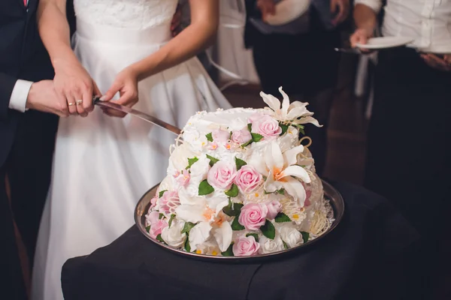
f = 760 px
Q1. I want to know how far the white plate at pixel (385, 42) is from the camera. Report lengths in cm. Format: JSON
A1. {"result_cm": 219.8}

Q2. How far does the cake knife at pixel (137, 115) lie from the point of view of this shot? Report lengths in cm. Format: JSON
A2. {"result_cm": 182.1}

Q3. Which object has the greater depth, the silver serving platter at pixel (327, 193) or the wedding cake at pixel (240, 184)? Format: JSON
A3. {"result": "silver serving platter"}

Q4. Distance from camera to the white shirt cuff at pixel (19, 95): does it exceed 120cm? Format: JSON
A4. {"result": true}

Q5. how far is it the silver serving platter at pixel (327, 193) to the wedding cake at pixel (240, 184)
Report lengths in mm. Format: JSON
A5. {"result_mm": 306}

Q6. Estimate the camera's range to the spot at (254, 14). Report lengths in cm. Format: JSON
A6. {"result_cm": 256.6}

